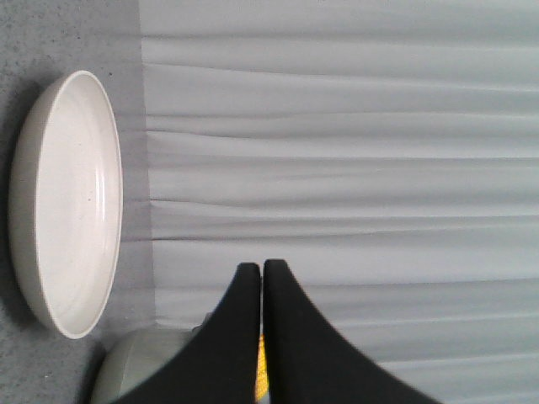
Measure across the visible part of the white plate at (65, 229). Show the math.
Actual size ≈ 18.1 cm
Edges: (65, 77), (65, 335)
Apparent size = 335 − 77 = 258 px
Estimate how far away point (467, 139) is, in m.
0.786
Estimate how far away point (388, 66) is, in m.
0.739
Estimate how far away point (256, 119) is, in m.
0.769
